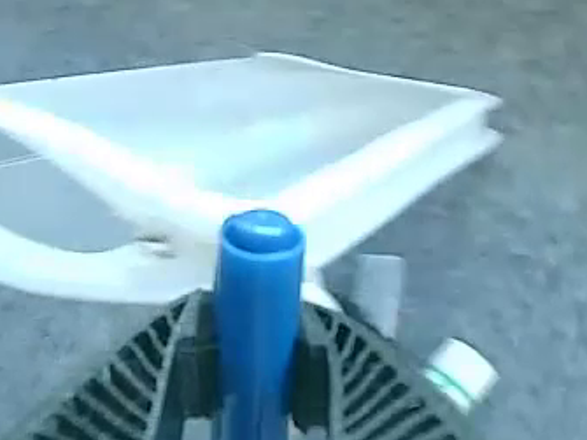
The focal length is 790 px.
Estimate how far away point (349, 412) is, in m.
0.102
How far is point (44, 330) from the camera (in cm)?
35.4
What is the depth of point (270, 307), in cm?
11.5
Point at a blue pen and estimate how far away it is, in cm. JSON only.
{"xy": [256, 291], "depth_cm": 11.4}
